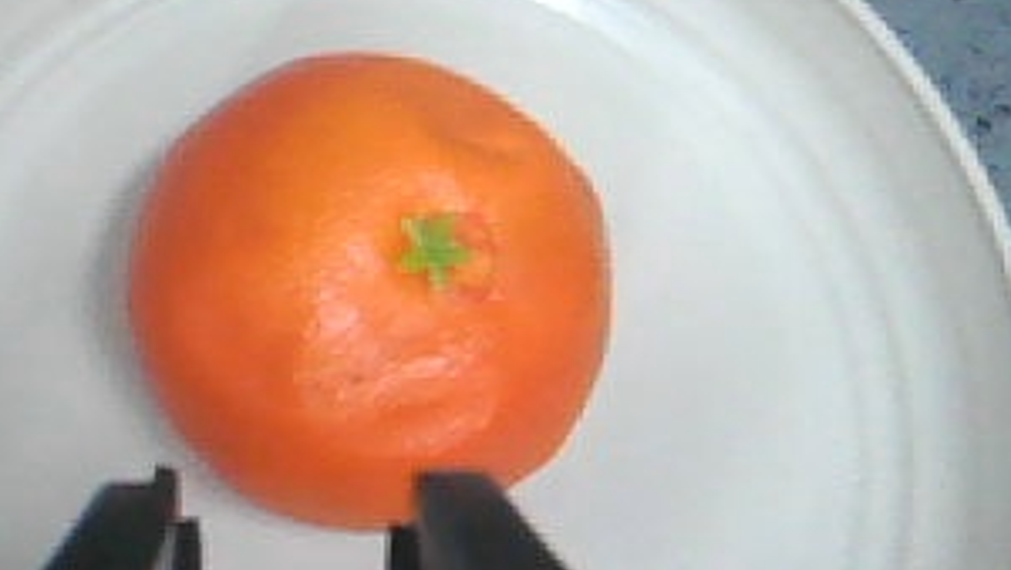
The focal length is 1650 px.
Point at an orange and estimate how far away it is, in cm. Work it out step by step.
Position in the image: (372, 247)
Opposite edges: (129, 290), (608, 290)
Apparent span = 608 − 129 = 479 px
Actual span ≈ 6.7 cm
Distance from the camera = focal length × actual span / apparent span = 1650 × 6.7 / 479 = 23.1 cm
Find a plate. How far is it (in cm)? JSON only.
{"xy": [807, 473], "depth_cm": 27.4}
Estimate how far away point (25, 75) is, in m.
0.273
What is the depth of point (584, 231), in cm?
22.9
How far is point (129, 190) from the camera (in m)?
0.280
